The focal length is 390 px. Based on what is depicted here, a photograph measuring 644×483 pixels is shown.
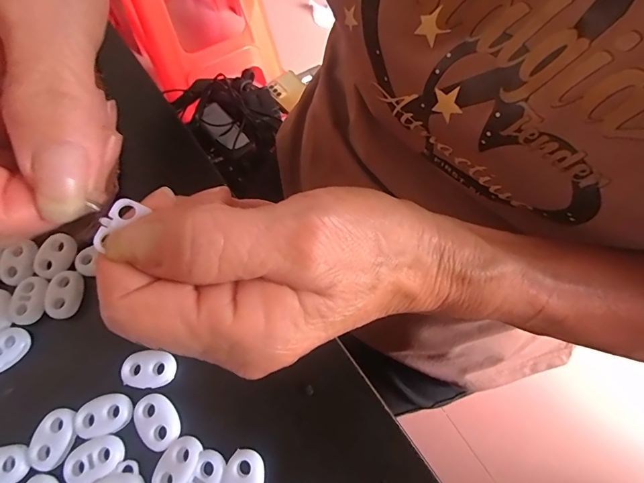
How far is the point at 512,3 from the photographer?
147 millimetres

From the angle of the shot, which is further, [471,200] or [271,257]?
[471,200]

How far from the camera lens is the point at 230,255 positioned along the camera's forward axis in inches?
4.16

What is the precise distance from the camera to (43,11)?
0.105 meters

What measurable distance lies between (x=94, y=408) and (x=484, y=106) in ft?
0.663

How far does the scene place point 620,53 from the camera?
122 mm

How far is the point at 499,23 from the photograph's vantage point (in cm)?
15.1

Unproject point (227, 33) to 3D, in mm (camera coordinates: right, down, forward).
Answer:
(-335, -738, 1400)

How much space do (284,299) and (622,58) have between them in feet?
0.416

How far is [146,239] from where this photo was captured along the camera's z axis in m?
0.113

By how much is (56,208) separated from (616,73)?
17.4 cm

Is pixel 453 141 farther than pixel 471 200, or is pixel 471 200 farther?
pixel 471 200

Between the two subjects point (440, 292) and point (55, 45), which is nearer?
point (55, 45)

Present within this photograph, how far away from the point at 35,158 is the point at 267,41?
45.21 inches

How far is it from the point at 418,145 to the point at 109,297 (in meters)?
0.163

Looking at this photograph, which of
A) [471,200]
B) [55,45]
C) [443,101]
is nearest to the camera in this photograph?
[55,45]

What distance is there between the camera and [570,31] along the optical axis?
0.441ft

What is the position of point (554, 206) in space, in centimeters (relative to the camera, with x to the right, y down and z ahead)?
(9.6, -1.5, 16.3)

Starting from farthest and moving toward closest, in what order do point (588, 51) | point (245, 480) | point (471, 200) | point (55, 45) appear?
1. point (471, 200)
2. point (245, 480)
3. point (588, 51)
4. point (55, 45)

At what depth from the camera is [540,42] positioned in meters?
0.143

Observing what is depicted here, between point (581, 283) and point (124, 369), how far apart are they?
7.51 inches

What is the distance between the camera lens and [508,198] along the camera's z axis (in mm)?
182

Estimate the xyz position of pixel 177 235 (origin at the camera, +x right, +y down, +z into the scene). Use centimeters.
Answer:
(-3.9, -0.2, 10.5)
